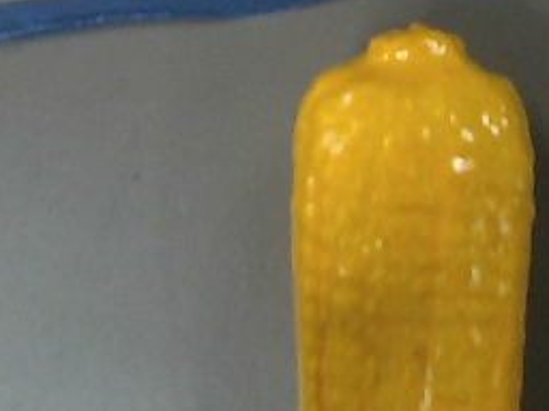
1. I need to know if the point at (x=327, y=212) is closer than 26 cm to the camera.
yep
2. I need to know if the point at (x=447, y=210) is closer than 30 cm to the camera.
yep
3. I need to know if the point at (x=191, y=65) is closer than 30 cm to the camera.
yep
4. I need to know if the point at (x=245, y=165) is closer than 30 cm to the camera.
yep
